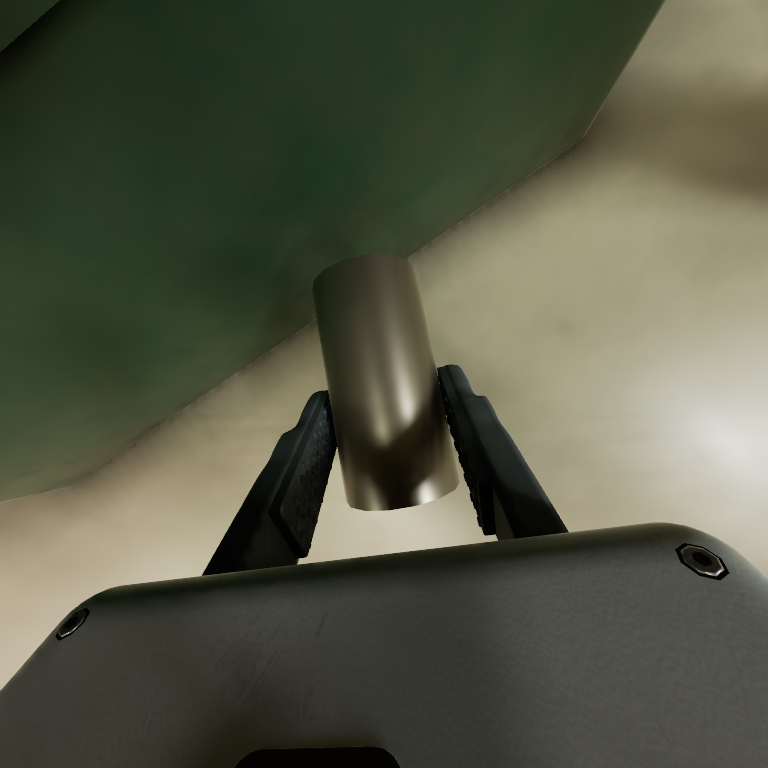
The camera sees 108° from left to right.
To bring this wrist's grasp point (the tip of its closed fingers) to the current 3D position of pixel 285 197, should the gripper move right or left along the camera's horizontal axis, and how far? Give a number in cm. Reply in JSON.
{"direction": "left", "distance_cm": 4.1}

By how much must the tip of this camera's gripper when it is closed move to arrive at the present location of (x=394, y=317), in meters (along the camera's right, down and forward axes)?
(0.002, -0.029, -0.035)

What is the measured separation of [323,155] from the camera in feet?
0.335

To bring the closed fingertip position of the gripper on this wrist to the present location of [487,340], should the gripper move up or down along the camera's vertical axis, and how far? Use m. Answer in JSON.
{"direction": "up", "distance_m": 0.033}

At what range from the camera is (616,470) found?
6.95 inches

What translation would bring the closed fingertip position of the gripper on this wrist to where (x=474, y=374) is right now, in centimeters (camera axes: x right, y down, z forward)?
(6.2, -0.9, 4.8)

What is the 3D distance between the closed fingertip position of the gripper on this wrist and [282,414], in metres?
0.106

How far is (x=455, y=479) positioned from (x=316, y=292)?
101 mm

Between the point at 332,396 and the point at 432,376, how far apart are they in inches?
1.72

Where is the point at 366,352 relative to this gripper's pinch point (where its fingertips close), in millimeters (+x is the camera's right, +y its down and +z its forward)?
(-9, -15, -38)

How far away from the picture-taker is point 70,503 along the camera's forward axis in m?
0.234

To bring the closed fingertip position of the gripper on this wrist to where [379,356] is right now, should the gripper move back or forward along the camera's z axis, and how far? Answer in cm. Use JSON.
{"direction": "back", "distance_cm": 3.8}

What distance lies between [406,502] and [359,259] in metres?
0.097

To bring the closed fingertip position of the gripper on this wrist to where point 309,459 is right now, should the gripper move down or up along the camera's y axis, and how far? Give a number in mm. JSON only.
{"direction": "down", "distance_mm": 24}

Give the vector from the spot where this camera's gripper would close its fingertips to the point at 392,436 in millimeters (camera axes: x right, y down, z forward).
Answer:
(1, 17, -42)

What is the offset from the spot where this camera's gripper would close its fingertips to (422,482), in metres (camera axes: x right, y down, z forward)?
(0.013, 0.035, -0.043)

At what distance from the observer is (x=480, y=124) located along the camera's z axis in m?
0.130

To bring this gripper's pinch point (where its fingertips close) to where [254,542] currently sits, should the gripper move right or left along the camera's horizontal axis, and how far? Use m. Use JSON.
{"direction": "left", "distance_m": 0.034}

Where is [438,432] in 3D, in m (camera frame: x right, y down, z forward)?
(0.022, 0.020, 0.112)

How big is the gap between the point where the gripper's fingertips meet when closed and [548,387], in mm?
116
